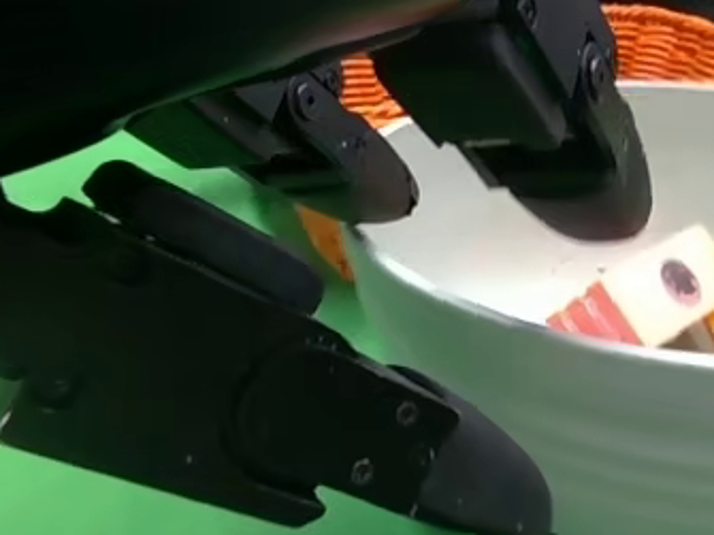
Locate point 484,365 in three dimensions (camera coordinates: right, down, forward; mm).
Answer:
(27, 21, 176)

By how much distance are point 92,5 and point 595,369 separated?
0.363 ft

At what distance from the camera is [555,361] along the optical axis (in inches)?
6.29

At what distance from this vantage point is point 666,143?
314 millimetres

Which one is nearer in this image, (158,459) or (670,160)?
(158,459)

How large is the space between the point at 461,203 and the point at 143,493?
142mm

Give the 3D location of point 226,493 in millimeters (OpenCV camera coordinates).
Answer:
(-17, 30, 116)

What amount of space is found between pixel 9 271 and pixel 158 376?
22 millimetres

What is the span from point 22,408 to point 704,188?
271 millimetres

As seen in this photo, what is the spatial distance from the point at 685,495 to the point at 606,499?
0.058 ft

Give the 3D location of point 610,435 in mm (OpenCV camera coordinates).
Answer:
(49, 33, 158)

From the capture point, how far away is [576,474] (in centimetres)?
16.9

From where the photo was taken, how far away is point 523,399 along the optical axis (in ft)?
0.567

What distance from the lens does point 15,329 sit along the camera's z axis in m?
0.099

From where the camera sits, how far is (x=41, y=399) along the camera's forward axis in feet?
0.335

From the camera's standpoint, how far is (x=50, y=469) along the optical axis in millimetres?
277

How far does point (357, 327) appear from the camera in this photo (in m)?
0.326

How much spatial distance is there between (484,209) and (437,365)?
0.136 m

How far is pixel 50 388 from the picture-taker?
0.335 feet
